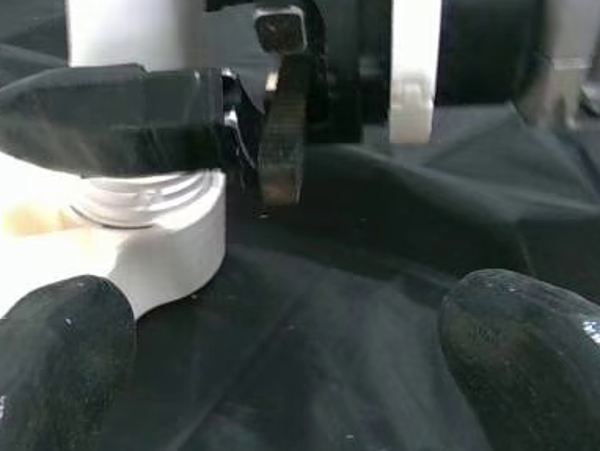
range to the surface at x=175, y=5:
17.2 centimetres
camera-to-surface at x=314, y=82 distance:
15.1 centimetres
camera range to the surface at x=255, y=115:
15.3 centimetres
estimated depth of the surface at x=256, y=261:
25.9 centimetres
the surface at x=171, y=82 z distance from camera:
14.7 centimetres
